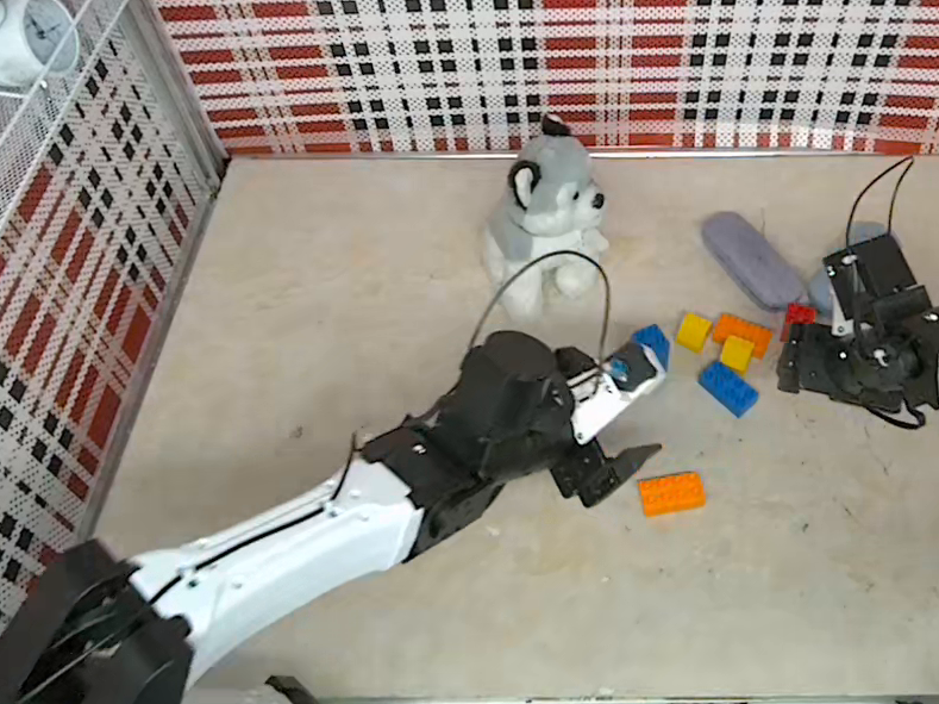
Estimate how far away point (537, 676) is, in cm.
81.0
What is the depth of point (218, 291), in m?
1.098
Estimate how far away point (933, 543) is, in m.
0.884
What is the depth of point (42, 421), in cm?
89.5
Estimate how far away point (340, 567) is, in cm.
53.8
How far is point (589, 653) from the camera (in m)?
0.821
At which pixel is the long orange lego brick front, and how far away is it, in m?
(662, 493), 0.906 m
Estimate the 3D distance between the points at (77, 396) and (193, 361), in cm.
12.4
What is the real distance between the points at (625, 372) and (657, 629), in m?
0.304
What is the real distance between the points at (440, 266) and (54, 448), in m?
0.465
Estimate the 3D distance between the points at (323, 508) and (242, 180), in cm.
81.6
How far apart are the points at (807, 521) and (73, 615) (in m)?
0.685
